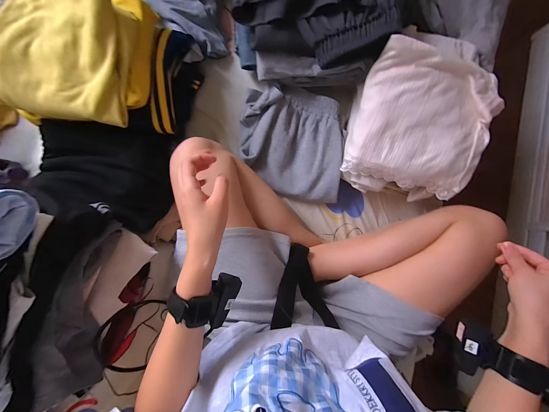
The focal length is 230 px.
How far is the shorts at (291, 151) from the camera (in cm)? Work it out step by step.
Opposite edges: (297, 87), (298, 200)
Physical span ~ 24.2 cm
Apparent span = sqrt((298 - 297)**2 + (200 - 87)**2) = 113 px
Depth = focal length * physical span / apparent span = 230 * 24.2 / 113 = 49.3 cm
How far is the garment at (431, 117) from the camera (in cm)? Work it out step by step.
Opposite edges: (428, 43), (364, 192)
Physical span ~ 32.2 cm
Apparent span = sqrt((428 - 364)**2 + (192 - 43)**2) = 162 px
Depth = focal length * physical span / apparent span = 230 * 32.2 / 162 = 45.7 cm
